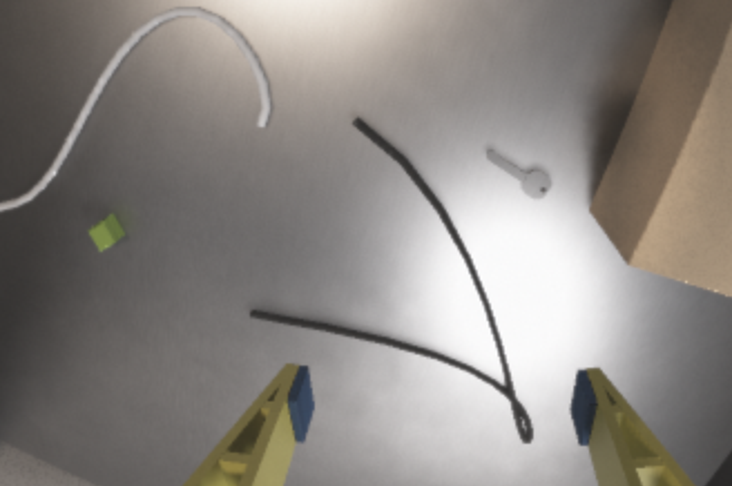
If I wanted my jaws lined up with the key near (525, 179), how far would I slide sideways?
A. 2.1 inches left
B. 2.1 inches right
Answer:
B
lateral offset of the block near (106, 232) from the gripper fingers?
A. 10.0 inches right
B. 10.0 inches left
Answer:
B
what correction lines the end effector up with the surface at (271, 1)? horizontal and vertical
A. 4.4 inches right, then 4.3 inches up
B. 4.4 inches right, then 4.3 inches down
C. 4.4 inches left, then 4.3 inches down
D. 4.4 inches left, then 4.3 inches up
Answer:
D
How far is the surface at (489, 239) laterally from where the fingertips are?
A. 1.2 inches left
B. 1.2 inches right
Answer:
B
